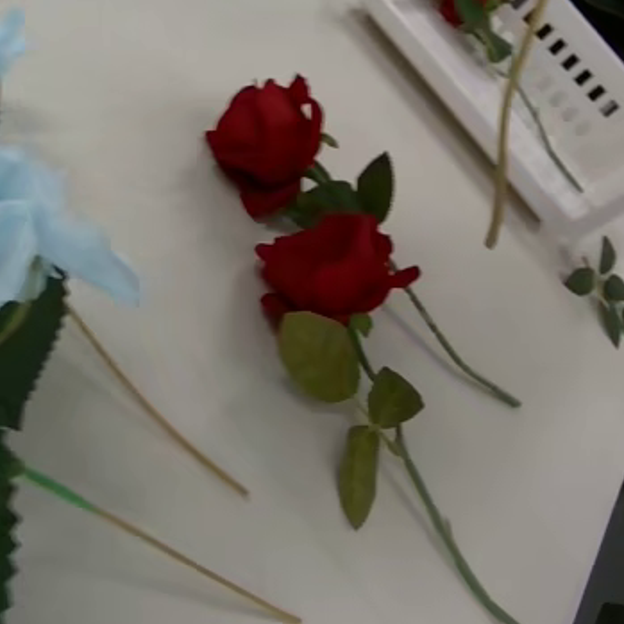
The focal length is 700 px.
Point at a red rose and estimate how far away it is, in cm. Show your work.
Pixel: (265, 145)
Edge pixels: (244, 90), (300, 190)
Span in pixels = sqrt((300 - 244)**2 + (190 - 90)**2) = 115 px
Physical span ~ 7.4 cm
Depth = focal length * physical span / span in pixels = 700 * 7.4 / 115 = 45.0 cm
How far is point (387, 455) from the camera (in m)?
0.427
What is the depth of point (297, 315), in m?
0.378
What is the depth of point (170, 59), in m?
0.511
